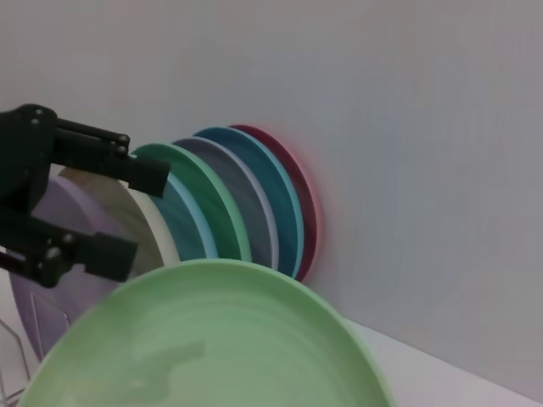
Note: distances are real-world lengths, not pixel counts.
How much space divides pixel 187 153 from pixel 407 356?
0.921ft

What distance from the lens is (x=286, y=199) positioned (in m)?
0.470

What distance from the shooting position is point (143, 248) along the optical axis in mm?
371

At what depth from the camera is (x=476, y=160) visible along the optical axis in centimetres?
40.4

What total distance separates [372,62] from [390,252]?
0.569ft

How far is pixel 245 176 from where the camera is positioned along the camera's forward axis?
44.8 cm

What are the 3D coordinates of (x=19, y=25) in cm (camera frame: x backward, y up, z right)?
(-67.7, 23.4, -33.7)

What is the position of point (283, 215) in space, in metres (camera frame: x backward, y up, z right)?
(-0.472, -0.010, 0.006)

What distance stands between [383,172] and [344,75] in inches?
3.60

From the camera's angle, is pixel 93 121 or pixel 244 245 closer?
pixel 244 245

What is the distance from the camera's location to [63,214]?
1.221ft

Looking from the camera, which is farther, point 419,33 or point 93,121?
point 93,121

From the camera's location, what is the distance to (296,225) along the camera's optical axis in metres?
0.473

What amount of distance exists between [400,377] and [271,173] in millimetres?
218

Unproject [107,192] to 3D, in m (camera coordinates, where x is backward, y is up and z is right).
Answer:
(-0.380, 0.009, -0.125)

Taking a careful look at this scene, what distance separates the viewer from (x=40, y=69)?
68.5cm

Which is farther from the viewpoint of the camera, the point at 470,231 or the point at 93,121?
the point at 93,121

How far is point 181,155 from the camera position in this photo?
0.431 m

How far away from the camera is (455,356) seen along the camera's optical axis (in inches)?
18.71

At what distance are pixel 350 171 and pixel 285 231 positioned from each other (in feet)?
0.270
